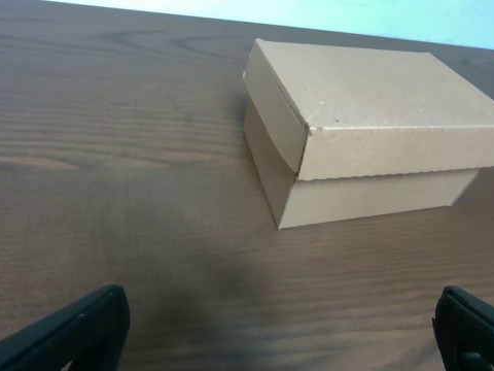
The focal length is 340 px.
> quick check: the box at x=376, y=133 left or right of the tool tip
In the photo, the box at x=376, y=133 is found to the right of the gripper.
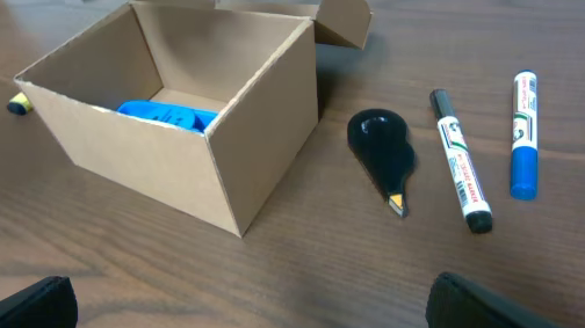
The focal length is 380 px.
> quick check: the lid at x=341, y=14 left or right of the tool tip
In the photo, the lid at x=341, y=14 is found to the right of the gripper.
